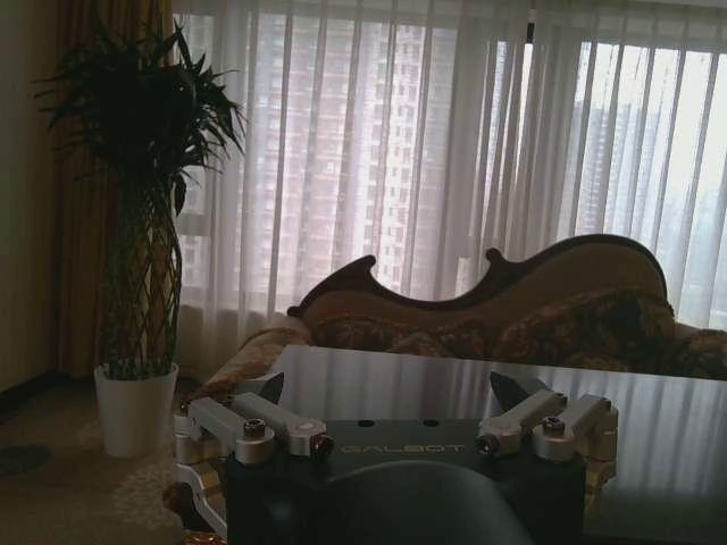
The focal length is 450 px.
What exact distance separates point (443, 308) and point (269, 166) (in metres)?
1.27

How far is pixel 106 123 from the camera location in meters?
1.66

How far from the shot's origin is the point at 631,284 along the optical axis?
1899mm

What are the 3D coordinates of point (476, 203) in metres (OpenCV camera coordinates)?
(0.641, -0.416, 2.531)

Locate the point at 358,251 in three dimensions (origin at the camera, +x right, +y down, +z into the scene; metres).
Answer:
(-0.027, -0.145, 2.518)

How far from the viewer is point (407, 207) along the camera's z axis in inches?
99.30

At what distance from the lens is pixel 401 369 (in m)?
0.67

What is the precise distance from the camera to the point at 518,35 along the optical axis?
2.45 meters

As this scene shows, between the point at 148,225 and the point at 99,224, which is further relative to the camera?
the point at 99,224

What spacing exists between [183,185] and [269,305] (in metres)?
0.88

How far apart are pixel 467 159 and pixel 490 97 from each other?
0.36m

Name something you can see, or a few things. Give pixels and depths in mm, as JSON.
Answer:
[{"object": "tabletop", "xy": [454, 380], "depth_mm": 645}]

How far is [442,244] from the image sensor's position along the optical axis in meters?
2.55

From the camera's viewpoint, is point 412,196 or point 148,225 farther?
point 412,196

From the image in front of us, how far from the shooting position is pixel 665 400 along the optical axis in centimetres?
63.5

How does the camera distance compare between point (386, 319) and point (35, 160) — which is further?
point (35, 160)

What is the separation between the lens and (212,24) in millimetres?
2432

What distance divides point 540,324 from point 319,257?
126.4 cm
